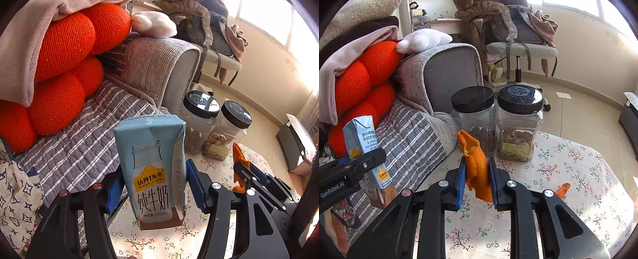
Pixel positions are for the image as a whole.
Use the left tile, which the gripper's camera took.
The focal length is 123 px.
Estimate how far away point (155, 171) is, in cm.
9.2
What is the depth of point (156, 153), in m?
0.09
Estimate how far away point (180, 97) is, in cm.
37.5
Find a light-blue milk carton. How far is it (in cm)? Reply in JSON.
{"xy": [154, 163], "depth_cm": 9.0}
